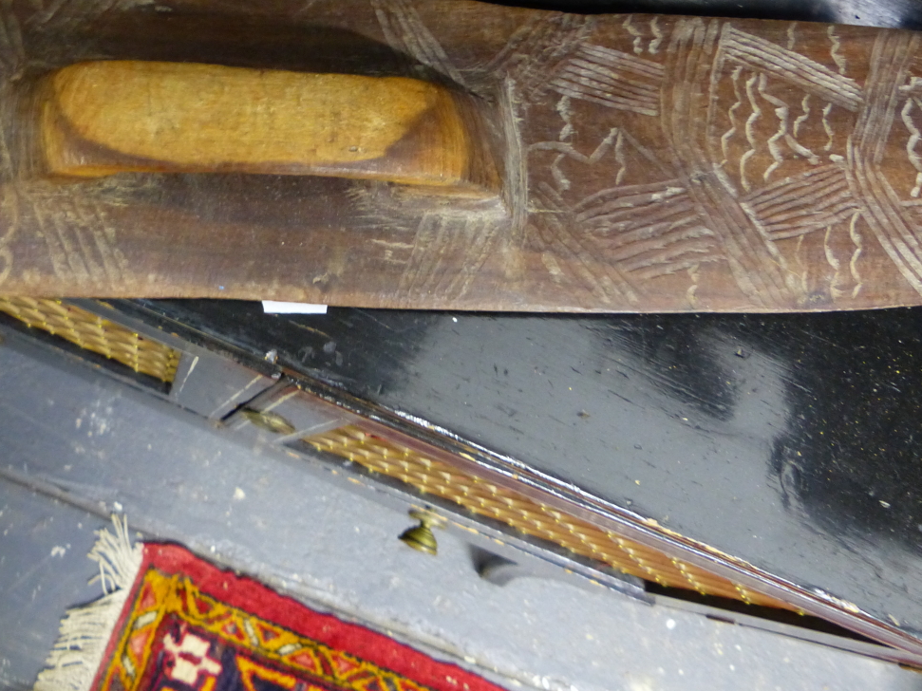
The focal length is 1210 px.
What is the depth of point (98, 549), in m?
0.604
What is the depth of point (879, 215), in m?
0.437
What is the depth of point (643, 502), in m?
0.434
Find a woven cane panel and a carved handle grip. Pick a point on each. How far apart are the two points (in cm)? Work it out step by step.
Woven cane panel: pixel (526, 514), depth ≈ 50.9 cm
Carved handle grip: pixel (255, 125), depth ≈ 36.9 cm
Difference in the image plane ≈ 18.4 cm
Depth difference = 50.9 - 36.9 = 14.0 cm
Total distance = √(difference in the image plane² + depth difference²) = √(18.4² + 14.0²) = 23.1 cm
